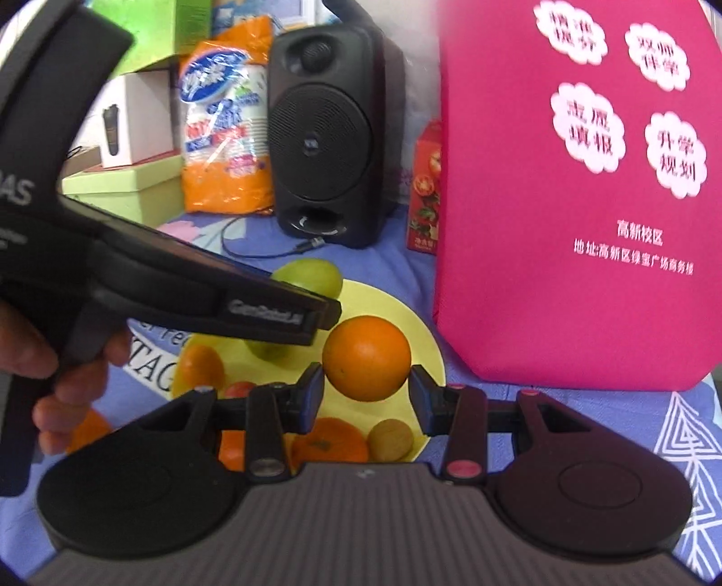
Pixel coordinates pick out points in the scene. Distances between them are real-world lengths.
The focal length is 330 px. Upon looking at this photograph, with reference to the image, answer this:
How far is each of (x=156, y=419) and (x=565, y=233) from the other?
0.230m

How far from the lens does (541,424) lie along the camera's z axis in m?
0.068

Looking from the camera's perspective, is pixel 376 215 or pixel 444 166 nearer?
pixel 444 166

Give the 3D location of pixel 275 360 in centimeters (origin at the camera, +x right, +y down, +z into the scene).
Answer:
(-6.2, 5.0, 22.6)

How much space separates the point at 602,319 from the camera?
7.40 inches

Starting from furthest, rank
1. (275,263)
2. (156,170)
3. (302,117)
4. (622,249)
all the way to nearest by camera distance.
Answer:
(156,170) > (275,263) > (302,117) > (622,249)

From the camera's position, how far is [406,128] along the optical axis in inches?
15.17

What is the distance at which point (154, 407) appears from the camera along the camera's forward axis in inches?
7.79

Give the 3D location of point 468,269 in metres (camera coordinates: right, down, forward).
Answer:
(0.062, -0.011, 0.192)

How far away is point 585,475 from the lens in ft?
0.153

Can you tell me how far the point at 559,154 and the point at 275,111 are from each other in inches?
10.26

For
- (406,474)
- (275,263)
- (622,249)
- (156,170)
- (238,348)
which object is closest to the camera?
(406,474)

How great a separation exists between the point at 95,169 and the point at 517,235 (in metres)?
0.642

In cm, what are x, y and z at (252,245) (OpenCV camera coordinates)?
(-12.3, -4.8, 35.6)

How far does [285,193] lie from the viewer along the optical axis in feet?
1.121

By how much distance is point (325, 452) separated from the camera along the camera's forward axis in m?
0.153

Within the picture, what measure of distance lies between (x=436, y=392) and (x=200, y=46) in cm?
48.5

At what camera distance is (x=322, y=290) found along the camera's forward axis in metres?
0.198

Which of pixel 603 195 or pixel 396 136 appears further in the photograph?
pixel 396 136

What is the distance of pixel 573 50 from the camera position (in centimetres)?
17.6

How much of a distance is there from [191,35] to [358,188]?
34.0cm

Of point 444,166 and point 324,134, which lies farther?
point 324,134

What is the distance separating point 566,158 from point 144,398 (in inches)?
13.70
